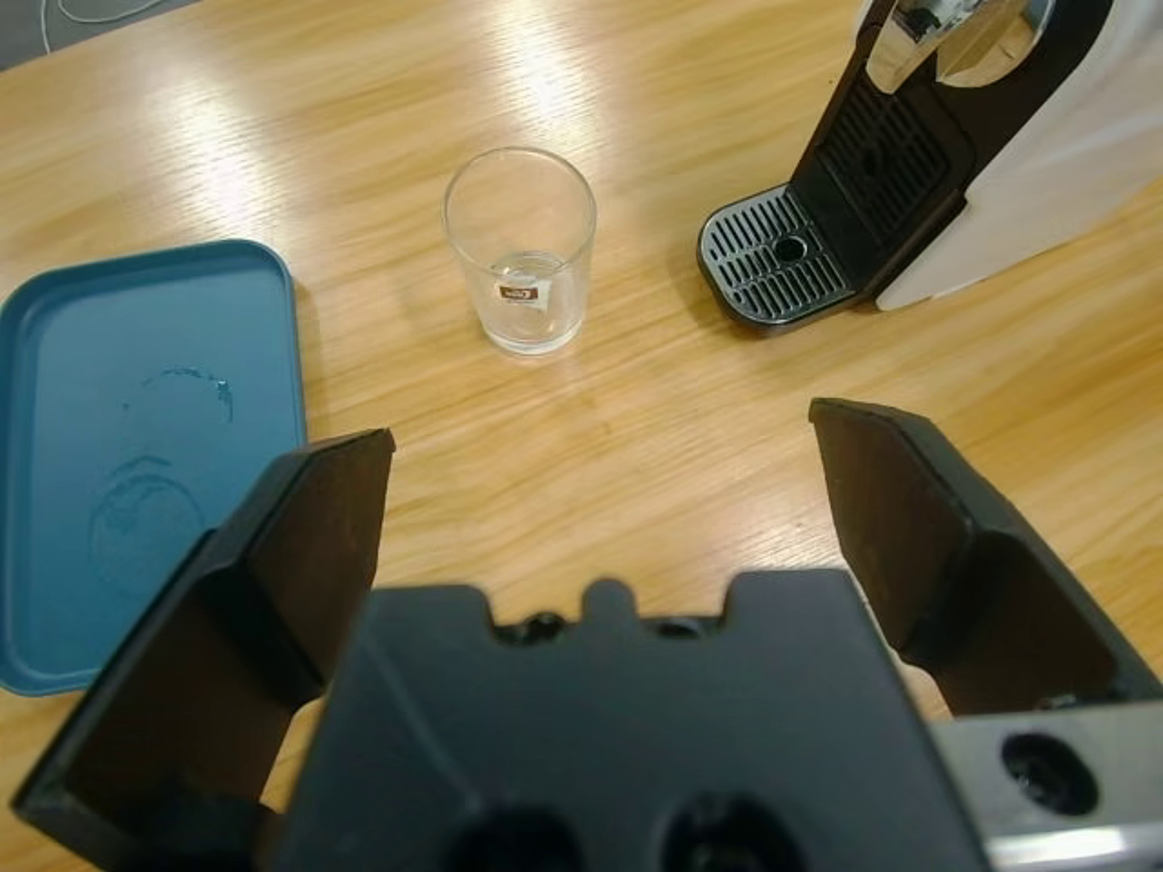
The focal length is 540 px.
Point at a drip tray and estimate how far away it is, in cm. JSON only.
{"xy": [773, 273], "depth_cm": 31.6}
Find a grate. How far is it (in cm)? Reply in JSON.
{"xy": [885, 162], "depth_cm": 26.1}
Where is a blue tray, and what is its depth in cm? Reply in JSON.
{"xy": [151, 389], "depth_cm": 30.1}
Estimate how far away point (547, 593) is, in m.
0.288
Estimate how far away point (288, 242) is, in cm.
33.2
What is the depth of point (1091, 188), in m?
0.275
